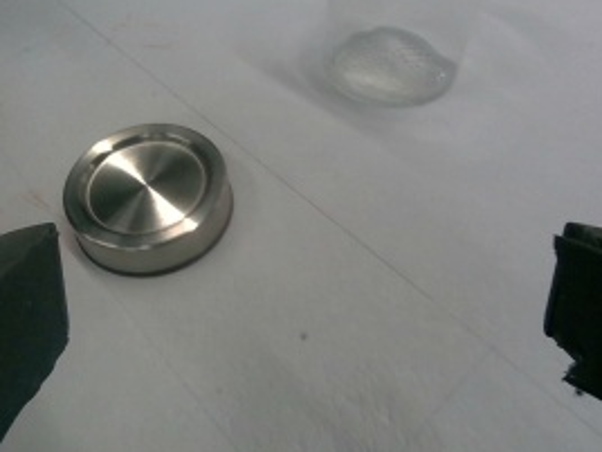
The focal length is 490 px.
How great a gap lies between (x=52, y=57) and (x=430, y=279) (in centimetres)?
25.4

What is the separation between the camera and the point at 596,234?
85mm

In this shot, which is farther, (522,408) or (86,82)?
(86,82)

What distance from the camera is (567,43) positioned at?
29.5 centimetres

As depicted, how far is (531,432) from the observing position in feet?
0.558

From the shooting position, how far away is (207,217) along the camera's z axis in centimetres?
19.6

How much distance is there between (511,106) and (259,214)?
14.7cm

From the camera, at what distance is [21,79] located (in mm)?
272

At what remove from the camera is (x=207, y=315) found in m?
0.192

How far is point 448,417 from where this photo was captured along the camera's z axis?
0.172 m

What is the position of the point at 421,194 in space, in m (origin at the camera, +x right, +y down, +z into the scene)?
(0.054, -0.015, 0.228)

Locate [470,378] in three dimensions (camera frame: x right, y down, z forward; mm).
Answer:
(60, 54, 180)

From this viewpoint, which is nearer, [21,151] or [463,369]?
[463,369]

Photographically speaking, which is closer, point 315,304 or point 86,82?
point 315,304

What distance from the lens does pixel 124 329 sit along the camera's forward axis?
187mm

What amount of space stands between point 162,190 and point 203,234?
2.8cm

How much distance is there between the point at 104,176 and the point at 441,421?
165 mm

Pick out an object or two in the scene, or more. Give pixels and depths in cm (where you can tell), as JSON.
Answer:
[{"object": "lid", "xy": [149, 196], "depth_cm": 20.3}, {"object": "jar", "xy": [396, 21]}]
